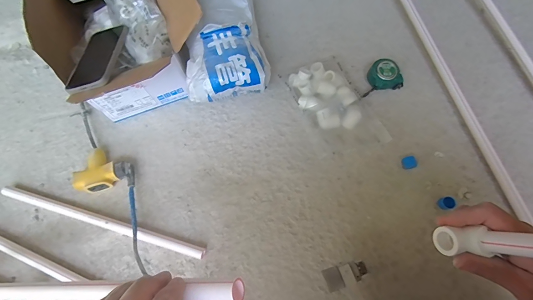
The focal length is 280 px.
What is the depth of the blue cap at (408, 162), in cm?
56.1
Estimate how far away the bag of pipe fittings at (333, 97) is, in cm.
60.7
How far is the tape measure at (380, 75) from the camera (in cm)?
62.2
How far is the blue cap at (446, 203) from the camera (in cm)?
53.2
